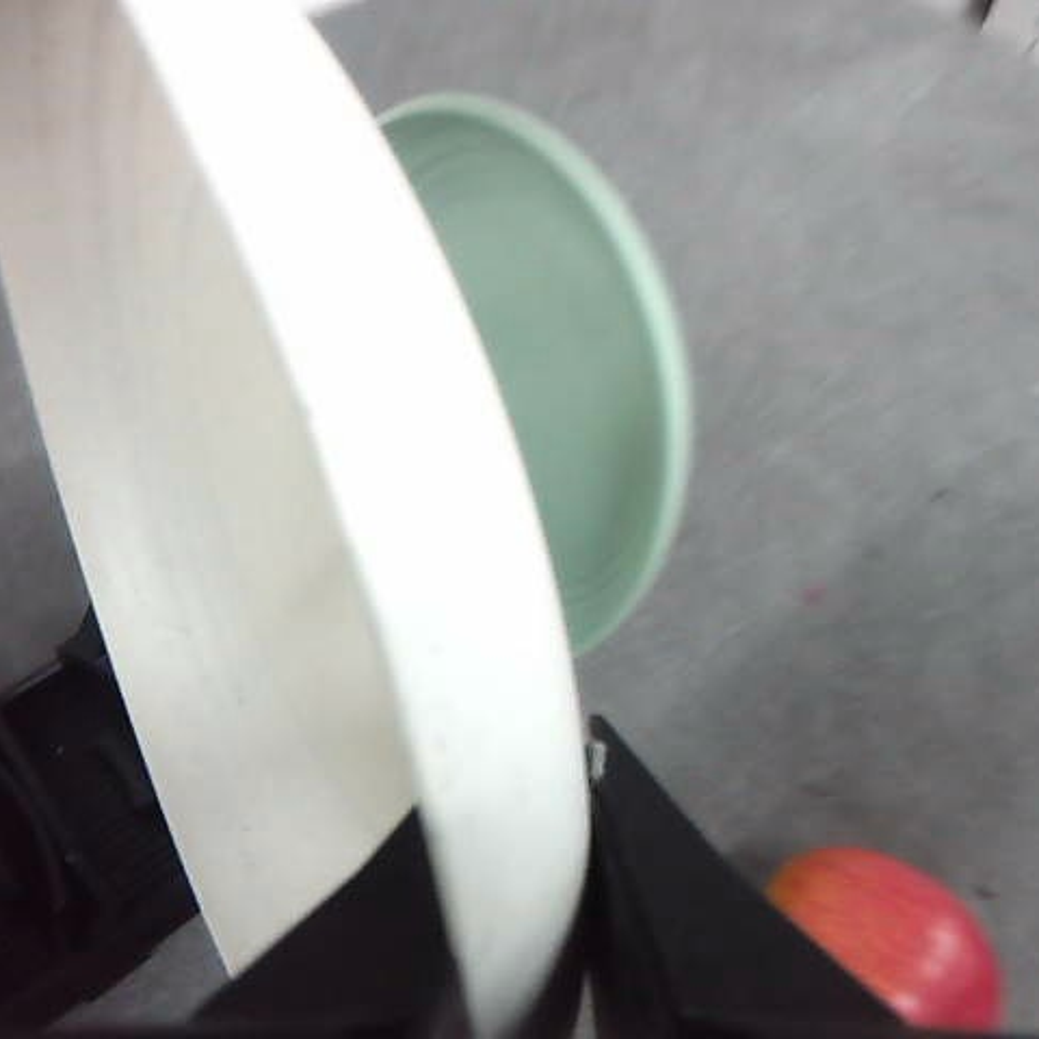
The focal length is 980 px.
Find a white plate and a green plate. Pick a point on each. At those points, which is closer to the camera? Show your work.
White plate: at (256, 501), depth: about 18.7 cm
Green plate: at (559, 369), depth: about 34.9 cm
Depths: 18.7 < 34.9
Closer: white plate
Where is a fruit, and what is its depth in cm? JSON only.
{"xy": [888, 934], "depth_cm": 29.0}
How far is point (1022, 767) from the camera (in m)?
0.399
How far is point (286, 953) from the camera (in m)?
0.076
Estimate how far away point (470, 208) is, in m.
0.345
